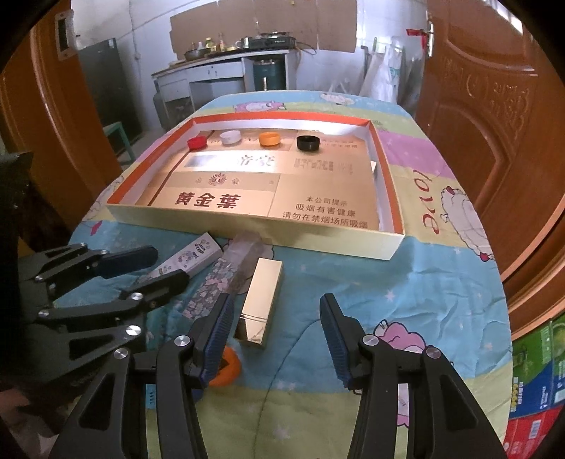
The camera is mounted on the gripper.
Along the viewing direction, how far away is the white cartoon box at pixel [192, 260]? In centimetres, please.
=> I'd say 16.6 centimetres.
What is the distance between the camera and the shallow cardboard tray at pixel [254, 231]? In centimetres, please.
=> Roughly 17.0 centimetres from the viewpoint.
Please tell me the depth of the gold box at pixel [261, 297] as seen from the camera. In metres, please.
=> Roughly 0.136 metres from the viewpoint.
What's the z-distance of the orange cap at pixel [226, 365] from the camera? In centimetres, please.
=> I'd estimate 11.3 centimetres.
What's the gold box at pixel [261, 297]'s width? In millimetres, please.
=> About 18 millimetres, judging by the image.
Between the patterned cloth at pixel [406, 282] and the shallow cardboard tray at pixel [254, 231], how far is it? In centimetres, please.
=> It's about 12.8 centimetres.
